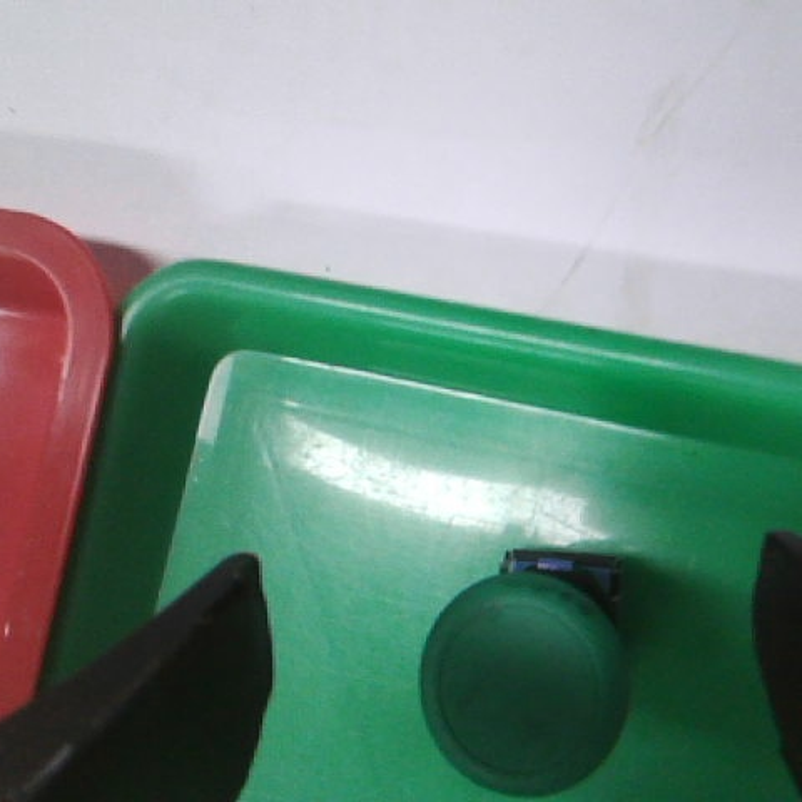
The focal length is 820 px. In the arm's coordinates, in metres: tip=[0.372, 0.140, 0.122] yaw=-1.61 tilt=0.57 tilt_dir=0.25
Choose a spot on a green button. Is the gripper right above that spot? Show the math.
Green button: at (525, 669)
Where the gripper would land: (555, 591)
Offset right in the picture ~ -0.006 m
Offset up in the picture ~ -0.013 m
Picture right, in the arm's axes = (cos(yaw), sin(yaw)) = (cos(-1.61), sin(-1.61)) = (-0.039, -0.999)
Picture up, in the arm's axes = (-sin(yaw), cos(yaw)) = (0.999, -0.039)
Move = offset right * picture right + offset up * picture up = -0.006 * (-0.039, -0.999) + (-0.013) * (0.999, -0.039) = (-0.013, 0.007) m
New position = tip + move = (0.372, 0.140) + (-0.013, 0.007) = (0.359, 0.147) m
Distance to move = sqrt((-0.013)**2 + 0.007**2) = 0.015 m
Lined up (within 0.02 m)? 0.015 < 0.02, so yes
